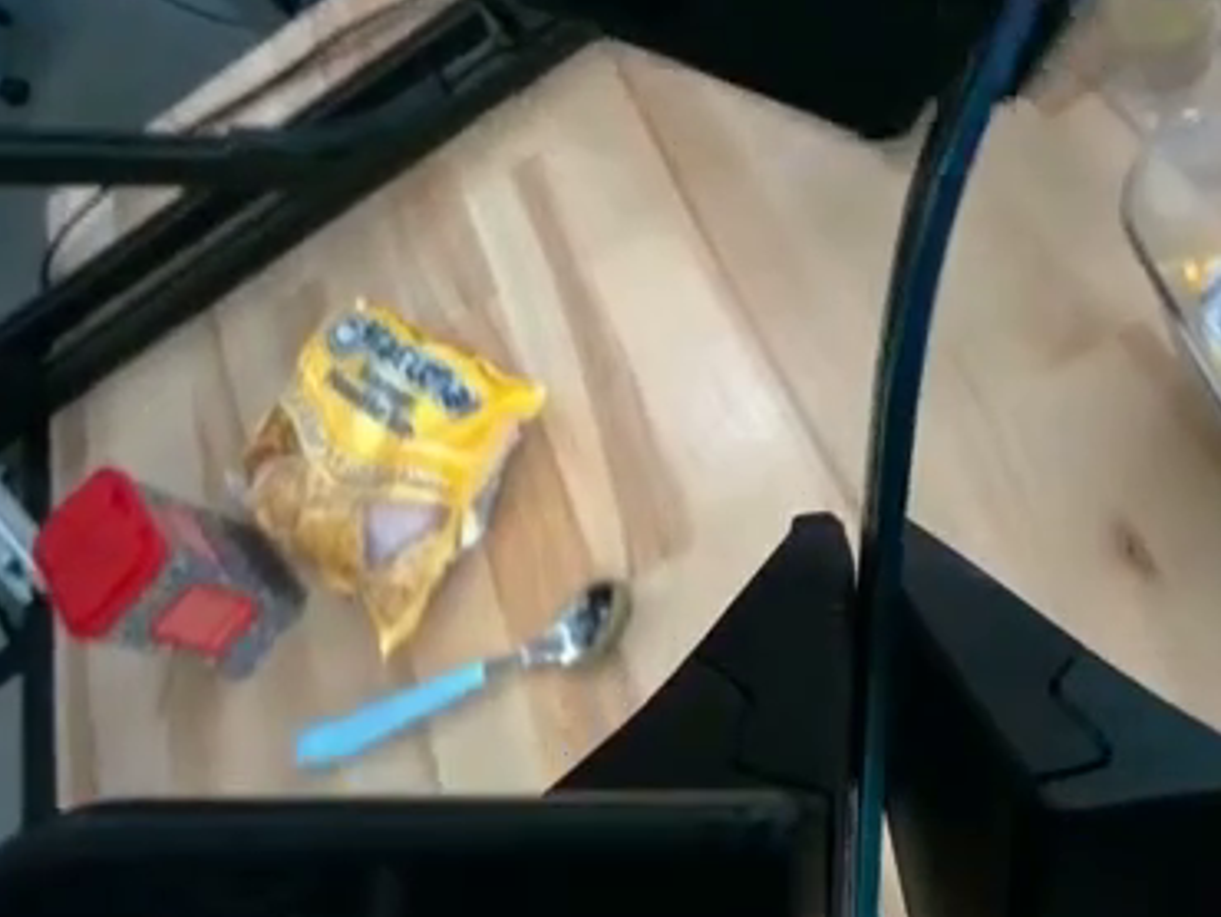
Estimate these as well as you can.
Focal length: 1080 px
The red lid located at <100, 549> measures 4.7 centimetres across.
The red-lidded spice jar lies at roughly 40.2 centimetres from the camera.
